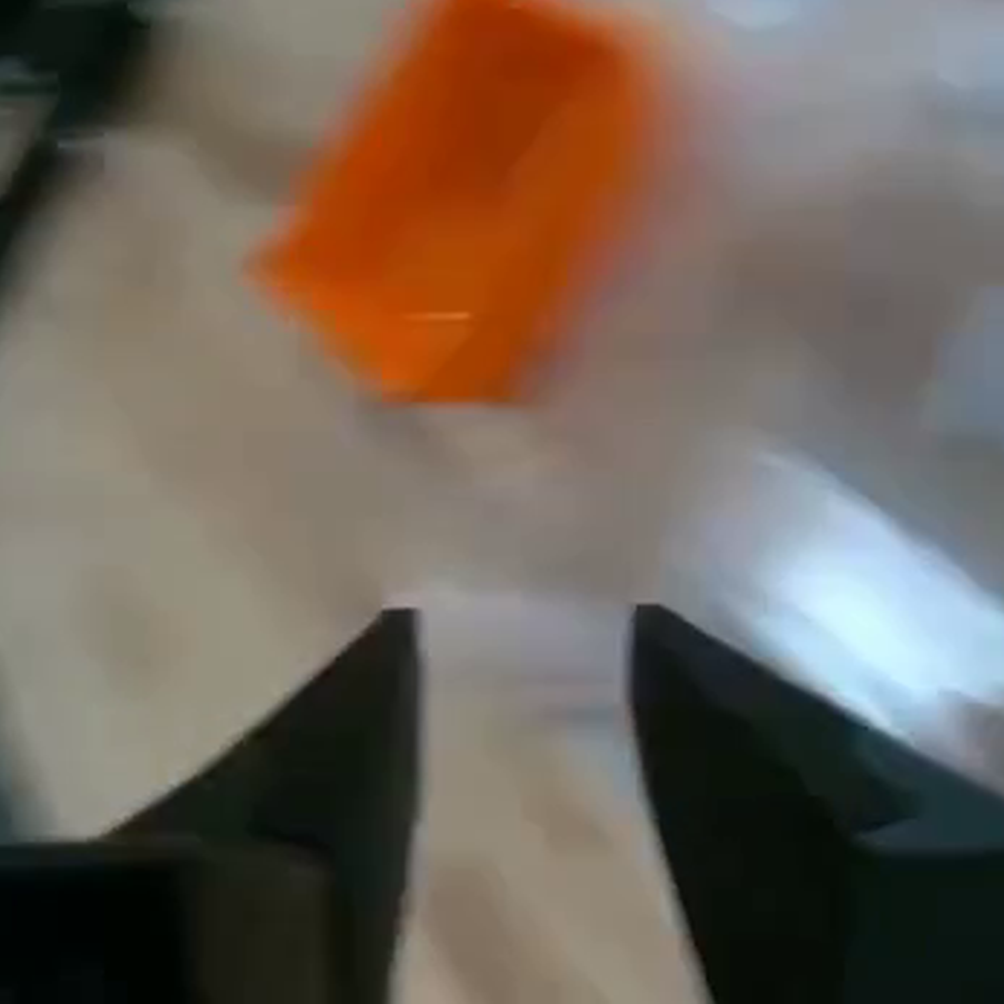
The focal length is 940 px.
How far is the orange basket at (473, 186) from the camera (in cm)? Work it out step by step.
Physical size ≈ 13.7 cm
Opposite edges: (353, 104), (610, 278)
Apparent size = sqrt((610 - 353)^2 + (278 - 104)^2) = 310 px
Distance = focal length * physical size / apparent size = 940 * 13.7 / 310 = 41.5 cm
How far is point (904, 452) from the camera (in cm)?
30.1
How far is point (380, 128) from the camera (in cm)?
41.6
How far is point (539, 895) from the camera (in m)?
0.341
